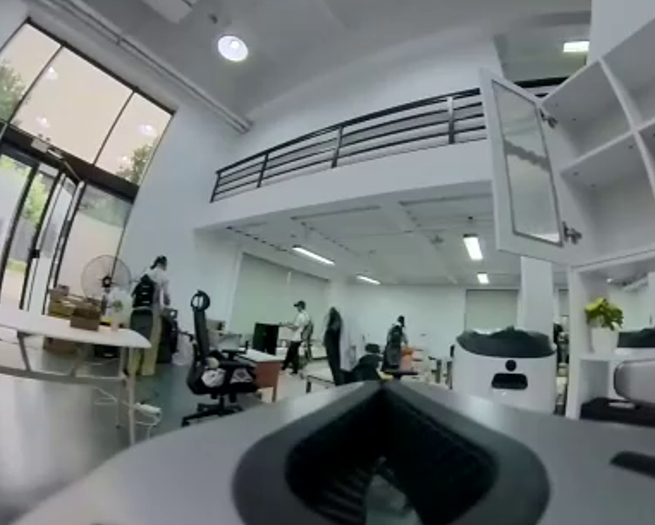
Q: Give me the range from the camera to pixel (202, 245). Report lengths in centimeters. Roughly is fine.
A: 497
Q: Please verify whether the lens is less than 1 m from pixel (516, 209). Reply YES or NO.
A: YES.
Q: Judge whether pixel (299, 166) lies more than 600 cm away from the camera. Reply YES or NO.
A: NO.
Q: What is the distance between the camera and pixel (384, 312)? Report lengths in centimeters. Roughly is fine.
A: 628
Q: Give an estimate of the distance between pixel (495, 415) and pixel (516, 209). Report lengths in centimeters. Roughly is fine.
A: 67
